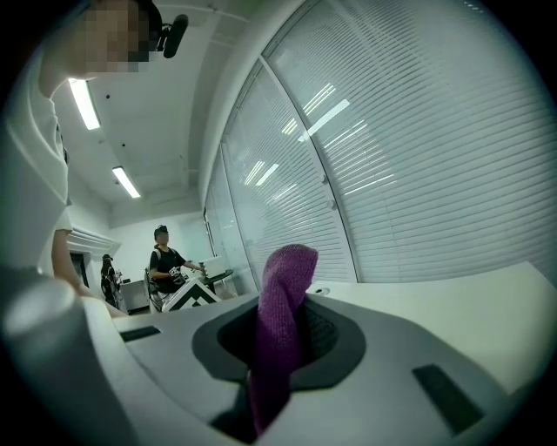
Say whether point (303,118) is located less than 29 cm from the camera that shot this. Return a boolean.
False
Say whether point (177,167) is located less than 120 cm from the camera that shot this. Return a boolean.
False
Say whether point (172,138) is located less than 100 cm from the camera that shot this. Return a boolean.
False
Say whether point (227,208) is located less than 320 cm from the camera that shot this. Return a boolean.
True
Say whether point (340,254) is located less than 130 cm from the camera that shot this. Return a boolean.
True
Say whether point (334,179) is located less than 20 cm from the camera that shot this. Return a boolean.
False
